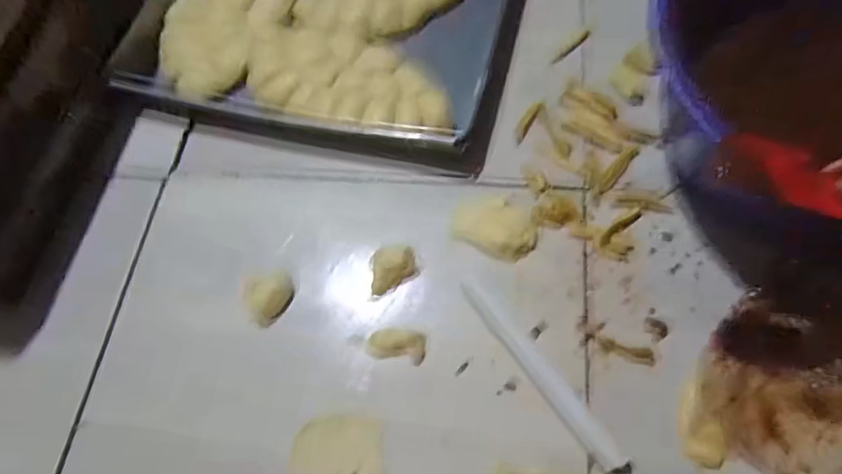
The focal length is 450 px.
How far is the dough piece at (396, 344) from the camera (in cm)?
45.5
